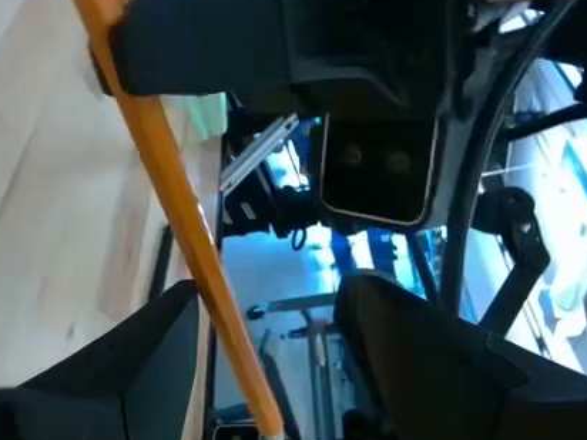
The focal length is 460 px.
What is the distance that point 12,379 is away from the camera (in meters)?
0.213

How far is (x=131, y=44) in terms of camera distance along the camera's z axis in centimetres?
7.6

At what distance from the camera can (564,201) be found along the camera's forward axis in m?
3.706

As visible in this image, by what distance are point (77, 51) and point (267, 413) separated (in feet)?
1.026

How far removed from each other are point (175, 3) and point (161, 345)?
5.8cm

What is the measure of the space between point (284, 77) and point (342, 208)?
0.085 metres

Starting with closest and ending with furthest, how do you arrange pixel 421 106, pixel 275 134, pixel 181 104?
pixel 421 106
pixel 181 104
pixel 275 134

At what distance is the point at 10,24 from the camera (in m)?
0.259

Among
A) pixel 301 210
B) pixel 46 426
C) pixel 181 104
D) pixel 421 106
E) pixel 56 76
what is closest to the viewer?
pixel 46 426

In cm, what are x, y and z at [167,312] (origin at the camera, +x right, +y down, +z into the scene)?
(-2.3, 1.7, 8.3)

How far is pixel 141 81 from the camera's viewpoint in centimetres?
7.9

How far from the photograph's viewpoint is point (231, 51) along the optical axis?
0.288 ft

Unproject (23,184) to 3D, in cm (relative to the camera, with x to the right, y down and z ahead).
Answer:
(-15.4, -2.0, 24.6)

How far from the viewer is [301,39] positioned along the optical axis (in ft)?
0.315

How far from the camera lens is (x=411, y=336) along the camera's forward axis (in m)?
0.084

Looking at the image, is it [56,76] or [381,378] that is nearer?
[381,378]

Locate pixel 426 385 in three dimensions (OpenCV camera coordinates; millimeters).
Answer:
(22, 27, 79)

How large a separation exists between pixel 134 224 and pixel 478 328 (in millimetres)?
324

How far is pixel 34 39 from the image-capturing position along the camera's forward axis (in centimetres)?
28.0

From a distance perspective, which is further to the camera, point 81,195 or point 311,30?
point 81,195

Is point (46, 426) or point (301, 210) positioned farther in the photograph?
point (301, 210)

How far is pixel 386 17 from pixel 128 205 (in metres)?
0.291
